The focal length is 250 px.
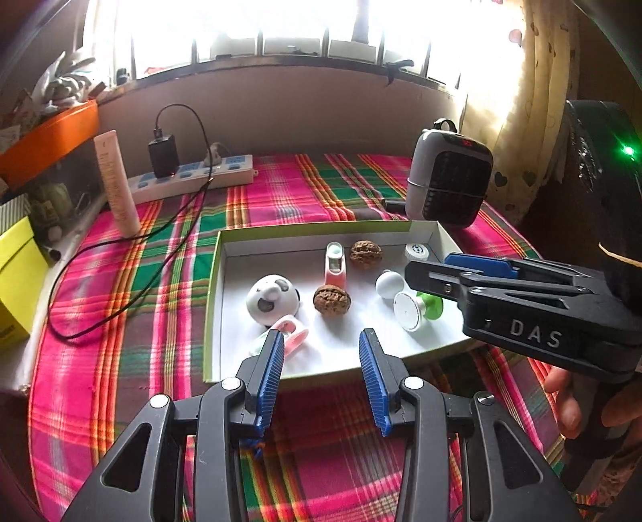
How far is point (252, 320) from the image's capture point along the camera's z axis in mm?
196

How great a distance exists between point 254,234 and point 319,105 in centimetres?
39.8

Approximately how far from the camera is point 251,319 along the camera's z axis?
0.196 meters

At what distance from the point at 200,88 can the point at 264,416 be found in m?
0.548

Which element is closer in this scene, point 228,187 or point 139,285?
point 139,285

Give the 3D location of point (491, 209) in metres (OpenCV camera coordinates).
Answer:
(0.345, -0.128, 0.401)

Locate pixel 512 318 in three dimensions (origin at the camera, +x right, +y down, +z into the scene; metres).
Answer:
(0.066, 0.016, 0.065)

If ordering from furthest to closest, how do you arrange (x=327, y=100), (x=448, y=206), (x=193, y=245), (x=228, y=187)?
(x=327, y=100) > (x=228, y=187) > (x=448, y=206) > (x=193, y=245)

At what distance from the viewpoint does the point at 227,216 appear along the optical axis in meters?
0.291

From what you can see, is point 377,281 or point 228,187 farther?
point 228,187

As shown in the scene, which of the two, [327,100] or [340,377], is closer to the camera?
[340,377]

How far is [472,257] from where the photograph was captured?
0.152m

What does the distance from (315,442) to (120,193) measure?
0.332 meters

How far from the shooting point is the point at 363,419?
148 mm

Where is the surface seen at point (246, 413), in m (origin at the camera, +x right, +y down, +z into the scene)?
(-0.024, 0.045, 0.068)

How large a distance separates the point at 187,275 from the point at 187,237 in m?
0.066

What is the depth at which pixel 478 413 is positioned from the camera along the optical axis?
0.187 feet

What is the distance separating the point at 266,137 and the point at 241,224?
0.978 ft

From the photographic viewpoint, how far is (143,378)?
0.147m

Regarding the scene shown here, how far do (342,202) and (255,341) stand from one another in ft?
0.771

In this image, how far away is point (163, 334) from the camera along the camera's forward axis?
17.7cm

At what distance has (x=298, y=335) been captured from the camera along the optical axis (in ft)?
0.561

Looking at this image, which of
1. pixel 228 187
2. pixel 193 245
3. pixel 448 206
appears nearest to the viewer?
pixel 193 245
